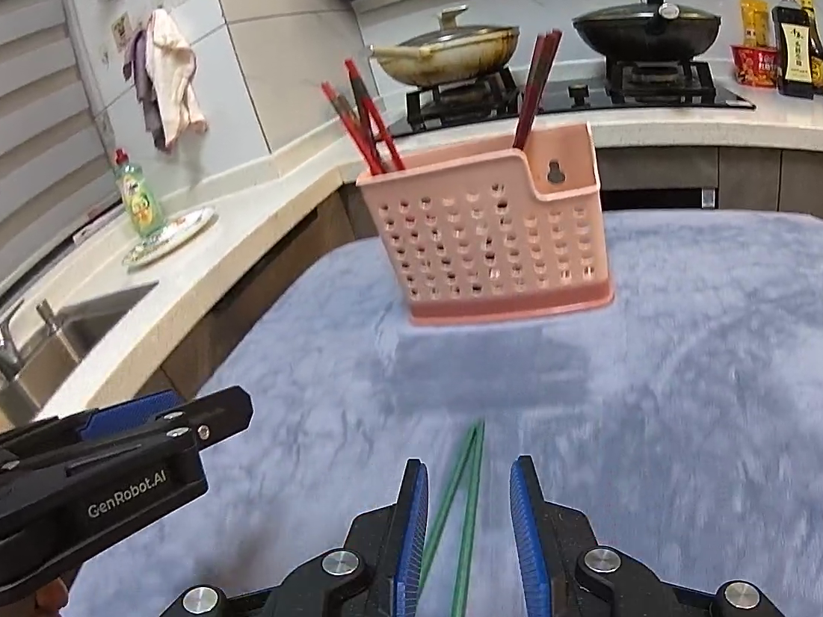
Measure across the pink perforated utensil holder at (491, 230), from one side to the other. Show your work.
Real span: about 15.7 cm
Edge pixels: (471, 141), (503, 319)
Apparent span = sqrt((503 - 471)^2 + (319 - 141)^2) = 181 px
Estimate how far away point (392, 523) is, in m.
0.094
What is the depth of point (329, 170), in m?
0.767
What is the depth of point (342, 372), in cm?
39.8
